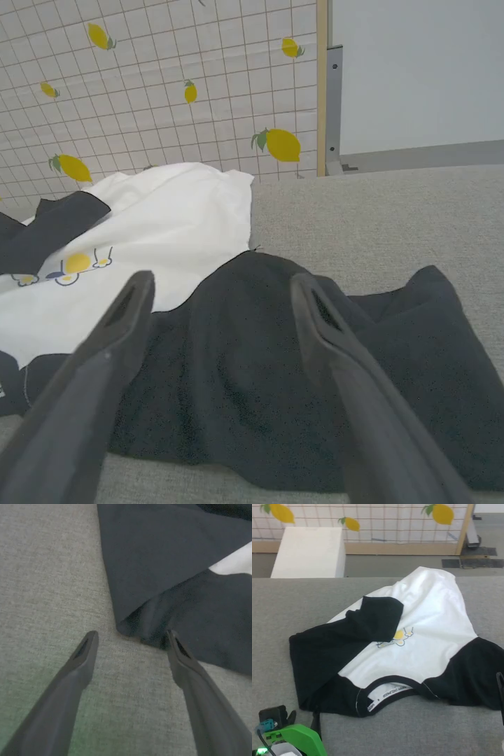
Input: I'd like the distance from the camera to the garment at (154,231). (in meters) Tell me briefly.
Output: Estimated at 0.315 m.
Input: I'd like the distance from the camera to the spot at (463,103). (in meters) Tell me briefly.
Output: Estimated at 0.967 m.
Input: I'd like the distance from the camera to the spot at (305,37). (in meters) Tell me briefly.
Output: Estimated at 0.721 m.
